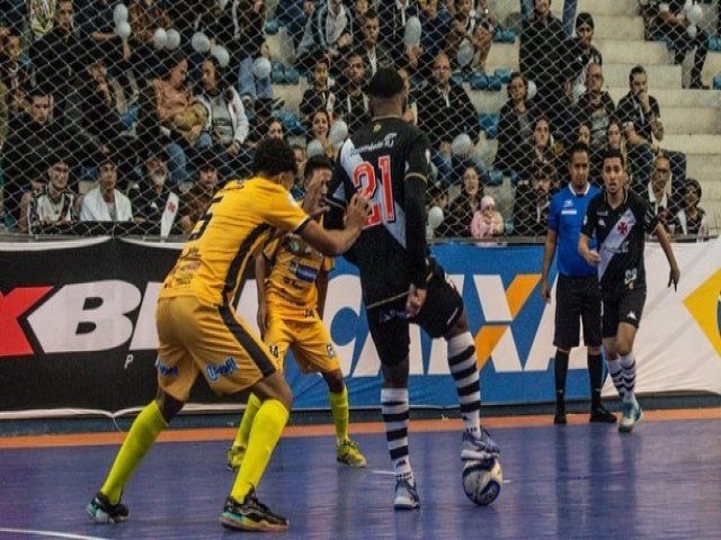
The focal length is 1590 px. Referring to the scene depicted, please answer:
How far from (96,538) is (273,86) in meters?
10.2

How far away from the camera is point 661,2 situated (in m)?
21.3

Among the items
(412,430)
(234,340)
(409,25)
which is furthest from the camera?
(409,25)

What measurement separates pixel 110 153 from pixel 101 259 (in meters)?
1.29

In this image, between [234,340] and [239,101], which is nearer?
[234,340]

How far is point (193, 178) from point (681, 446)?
5.66 m

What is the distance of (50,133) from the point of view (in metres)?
15.1

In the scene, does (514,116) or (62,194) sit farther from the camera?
(514,116)

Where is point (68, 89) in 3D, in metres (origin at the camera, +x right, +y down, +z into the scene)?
(-2.82, -1.74, 15.35)

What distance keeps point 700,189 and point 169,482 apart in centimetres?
938

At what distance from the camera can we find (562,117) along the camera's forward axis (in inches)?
723

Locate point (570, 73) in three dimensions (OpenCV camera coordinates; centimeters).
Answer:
(247, -231, 1870)

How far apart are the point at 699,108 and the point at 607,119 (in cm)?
285

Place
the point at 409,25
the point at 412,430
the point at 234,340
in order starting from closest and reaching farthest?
the point at 234,340, the point at 412,430, the point at 409,25

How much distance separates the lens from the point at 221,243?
8.78 metres

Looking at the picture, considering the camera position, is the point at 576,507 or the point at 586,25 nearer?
the point at 576,507

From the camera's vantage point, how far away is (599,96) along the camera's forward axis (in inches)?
739

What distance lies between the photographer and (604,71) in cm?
2095

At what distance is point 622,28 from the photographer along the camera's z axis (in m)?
21.4

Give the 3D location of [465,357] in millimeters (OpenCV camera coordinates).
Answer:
(617, 512, 9320)

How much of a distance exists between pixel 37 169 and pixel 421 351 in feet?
13.4

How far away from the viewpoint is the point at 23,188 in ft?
48.5

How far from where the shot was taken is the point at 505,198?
1753cm
